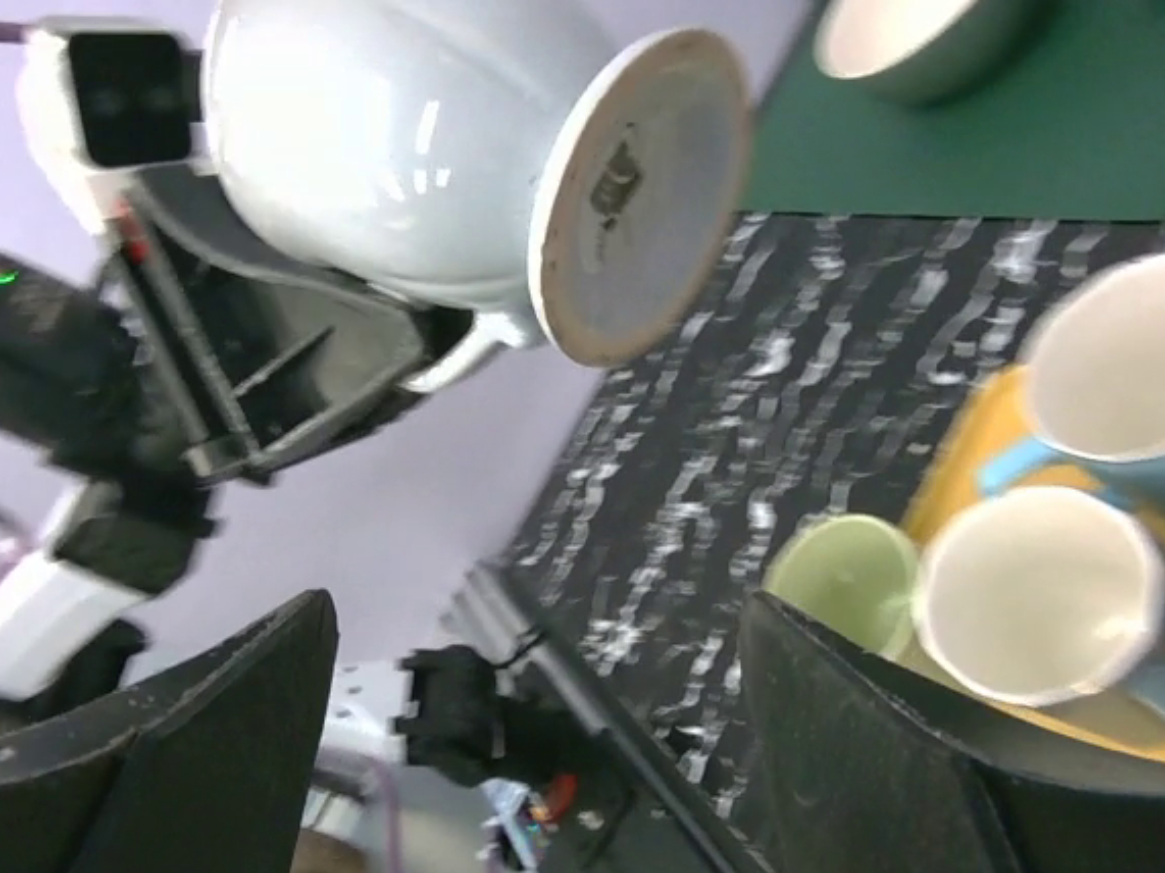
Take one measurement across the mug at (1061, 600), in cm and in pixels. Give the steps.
Physical size: about 7.8 cm
Opposite edges: (1044, 706), (1079, 490)
Size in the image = sqrt((1079 - 1044)^2 + (706 - 490)^2) = 219 px
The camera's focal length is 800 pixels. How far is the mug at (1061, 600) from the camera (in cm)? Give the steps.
Depth = focal length * physical size / size in the image = 800 * 7.8 / 219 = 28.5 cm
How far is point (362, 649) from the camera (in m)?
0.897
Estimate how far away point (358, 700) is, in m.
0.569
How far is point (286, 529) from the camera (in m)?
0.818
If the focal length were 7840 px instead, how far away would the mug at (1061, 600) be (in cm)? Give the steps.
Depth = focal length * physical size / size in the image = 7840 * 7.8 / 219 = 279.2 cm
